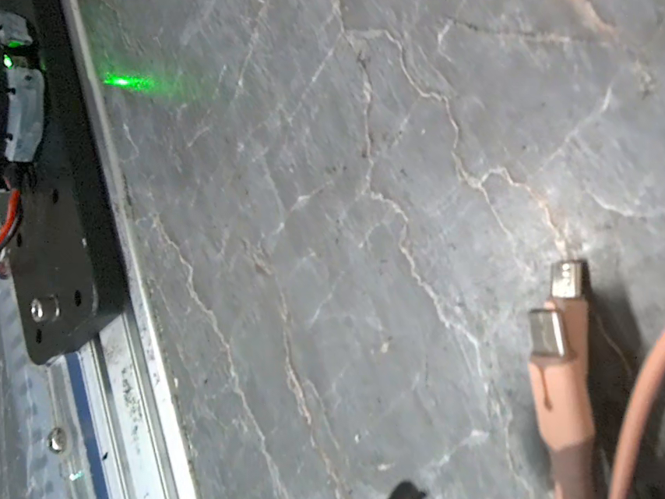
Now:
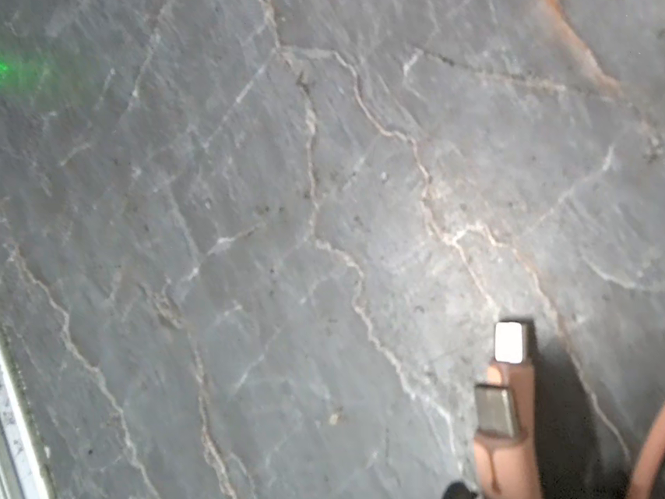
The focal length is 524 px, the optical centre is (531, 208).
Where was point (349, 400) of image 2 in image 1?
[397, 330]
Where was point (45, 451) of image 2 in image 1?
[175, 382]
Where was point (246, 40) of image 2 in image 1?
[319, 30]
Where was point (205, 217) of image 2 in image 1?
[289, 179]
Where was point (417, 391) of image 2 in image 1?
[451, 320]
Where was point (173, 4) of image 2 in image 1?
[267, 6]
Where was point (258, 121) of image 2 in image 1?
[327, 95]
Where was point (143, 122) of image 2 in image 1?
[246, 105]
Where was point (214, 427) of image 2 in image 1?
[295, 358]
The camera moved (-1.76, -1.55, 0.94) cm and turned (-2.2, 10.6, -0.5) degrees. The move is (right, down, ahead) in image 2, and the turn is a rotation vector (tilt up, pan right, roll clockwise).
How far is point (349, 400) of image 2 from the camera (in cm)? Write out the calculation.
Match in image 1: (397, 330)
Lens distortion: small, but non-square pixels can throw off triangulation
Depth by eye ≈ 11.3 cm
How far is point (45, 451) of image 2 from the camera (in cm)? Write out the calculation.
Match in image 1: (175, 382)
Lens distortion: small, but non-square pixels can throw off triangulation
Depth by eye ≈ 14.8 cm
